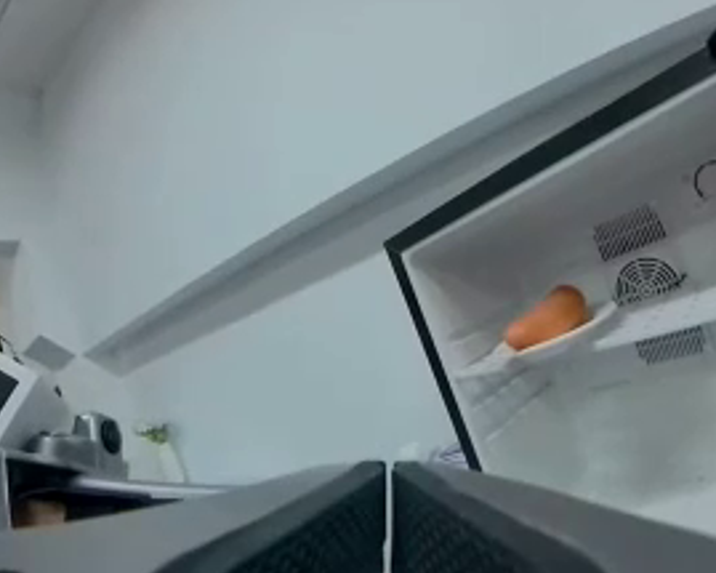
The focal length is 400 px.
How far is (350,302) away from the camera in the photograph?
1152 mm

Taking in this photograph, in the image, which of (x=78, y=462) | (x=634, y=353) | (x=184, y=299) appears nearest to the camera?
(x=78, y=462)

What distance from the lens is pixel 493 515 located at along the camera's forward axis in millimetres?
76

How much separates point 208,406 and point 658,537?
1.67m

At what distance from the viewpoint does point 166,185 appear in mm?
1348

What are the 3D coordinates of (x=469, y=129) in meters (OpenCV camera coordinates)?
(0.250, -0.355, 0.848)

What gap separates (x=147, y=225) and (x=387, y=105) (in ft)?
3.37

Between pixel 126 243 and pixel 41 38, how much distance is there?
145.8 centimetres

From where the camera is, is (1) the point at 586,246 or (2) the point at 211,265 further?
(2) the point at 211,265

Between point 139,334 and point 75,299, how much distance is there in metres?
0.46

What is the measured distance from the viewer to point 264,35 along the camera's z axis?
1.07 metres

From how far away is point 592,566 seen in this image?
0.06 m

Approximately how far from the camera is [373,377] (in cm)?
113.4

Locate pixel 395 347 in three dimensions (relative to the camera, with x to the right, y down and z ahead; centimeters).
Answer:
(10.1, 16.9, 109.2)

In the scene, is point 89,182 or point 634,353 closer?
point 634,353

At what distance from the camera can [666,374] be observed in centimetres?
43.5

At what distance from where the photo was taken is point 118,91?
1506 millimetres
